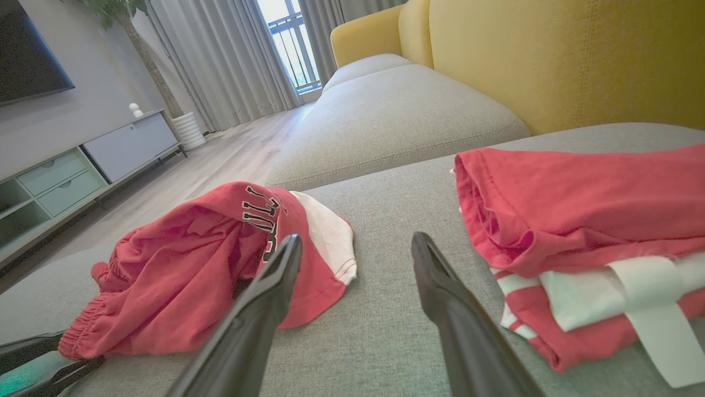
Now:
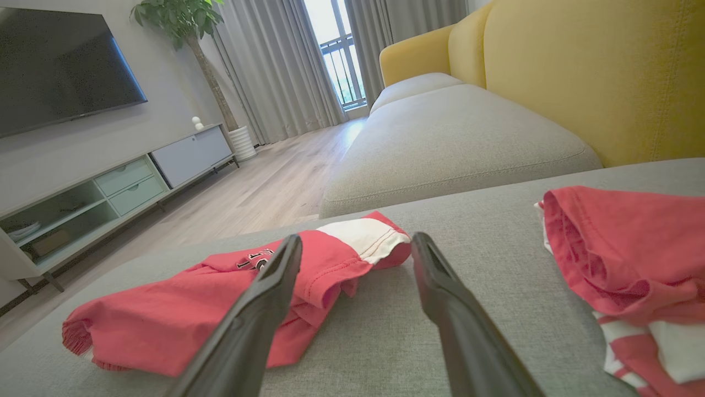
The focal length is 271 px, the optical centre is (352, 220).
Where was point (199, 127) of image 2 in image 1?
[138, 114]
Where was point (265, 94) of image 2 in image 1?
[211, 76]
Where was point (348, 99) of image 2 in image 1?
[302, 82]
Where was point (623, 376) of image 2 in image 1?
[517, 328]
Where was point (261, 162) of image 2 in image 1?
[211, 150]
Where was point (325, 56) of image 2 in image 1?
[274, 36]
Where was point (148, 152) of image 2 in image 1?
[80, 144]
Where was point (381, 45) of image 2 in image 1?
[332, 25]
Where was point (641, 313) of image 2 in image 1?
[528, 264]
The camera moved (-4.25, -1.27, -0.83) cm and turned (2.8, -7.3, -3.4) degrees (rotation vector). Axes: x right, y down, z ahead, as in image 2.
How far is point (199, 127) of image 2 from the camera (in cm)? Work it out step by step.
In image 1: (138, 114)
Lens distortion: small
With the camera's turn undone = (138, 114) rotated by (-2.8, 7.3, 3.4) degrees = (198, 127)
Shift in x = 198 - 199 = -1 px, too small to triangulate
Depth by eye ~ 284.9 cm
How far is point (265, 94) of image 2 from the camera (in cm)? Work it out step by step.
In image 1: (211, 76)
Lens distortion: small
With the camera's turn undone = (211, 76) rotated by (-2.8, 7.3, 3.4) degrees = (263, 93)
Shift in x = 263 - 265 = -2 px, too small to triangulate
Depth by eye ~ 365.7 cm
